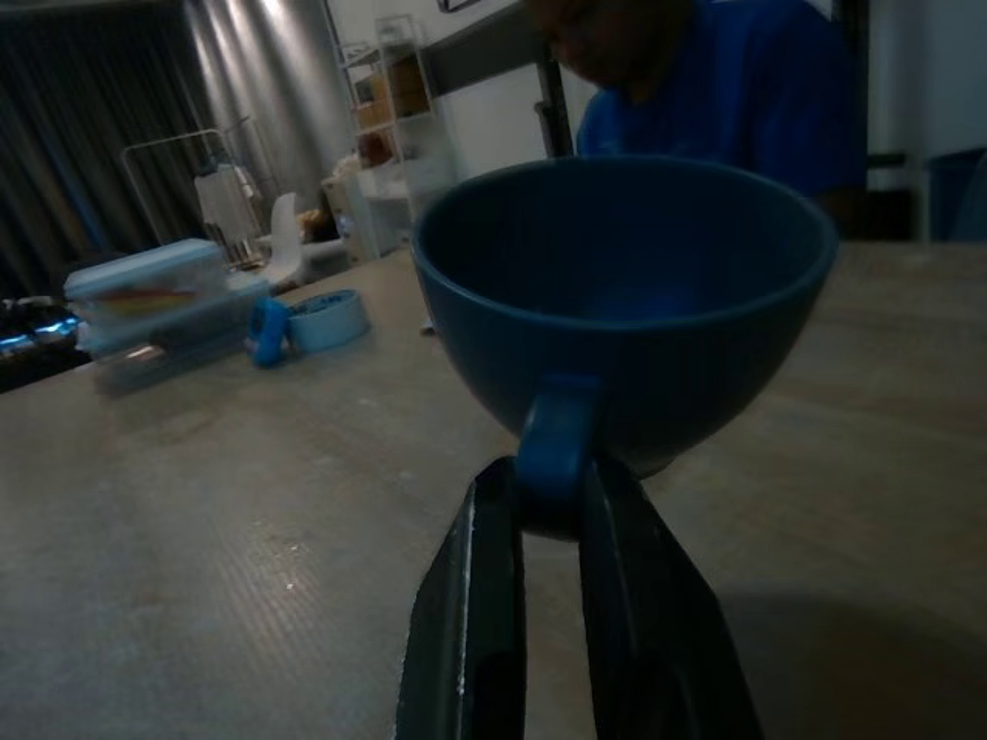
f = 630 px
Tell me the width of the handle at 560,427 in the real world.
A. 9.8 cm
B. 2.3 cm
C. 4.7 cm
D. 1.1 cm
D. 1.1 cm
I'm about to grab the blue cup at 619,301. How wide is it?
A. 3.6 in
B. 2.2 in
A. 3.6 in
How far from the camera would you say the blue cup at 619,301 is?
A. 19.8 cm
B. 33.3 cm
A. 19.8 cm
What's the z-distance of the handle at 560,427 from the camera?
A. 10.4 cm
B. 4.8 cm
A. 10.4 cm
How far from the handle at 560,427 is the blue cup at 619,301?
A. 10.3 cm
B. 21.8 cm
A. 10.3 cm
